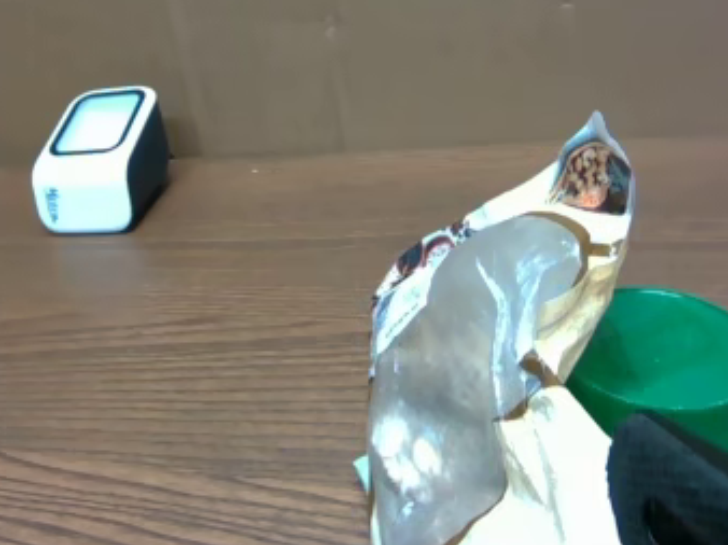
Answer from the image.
1. Along the image's horizontal, which way should someone push the scanner to move it toward the green round lid, right or left?
right
2. If image x increased to the left instead, would the x of the scanner minus the x of the green round lid be negative or positive?
positive
3. Would it be accurate to say the green round lid is farther from the camera than the scanner?
no
